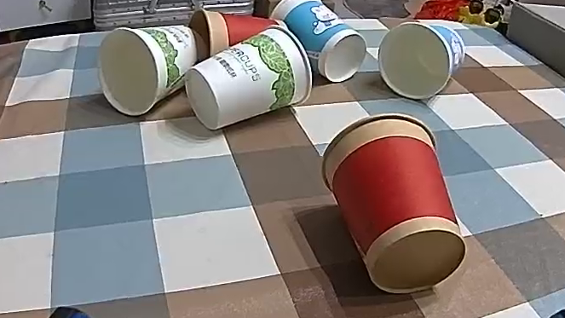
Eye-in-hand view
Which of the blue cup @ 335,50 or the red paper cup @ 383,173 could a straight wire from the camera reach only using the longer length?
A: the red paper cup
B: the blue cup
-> B
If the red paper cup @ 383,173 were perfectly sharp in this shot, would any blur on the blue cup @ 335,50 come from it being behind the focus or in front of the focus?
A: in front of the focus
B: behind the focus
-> B
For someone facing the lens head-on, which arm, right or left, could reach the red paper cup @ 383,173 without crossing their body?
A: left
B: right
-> A
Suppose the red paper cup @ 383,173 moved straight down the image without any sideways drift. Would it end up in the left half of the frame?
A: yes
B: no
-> B
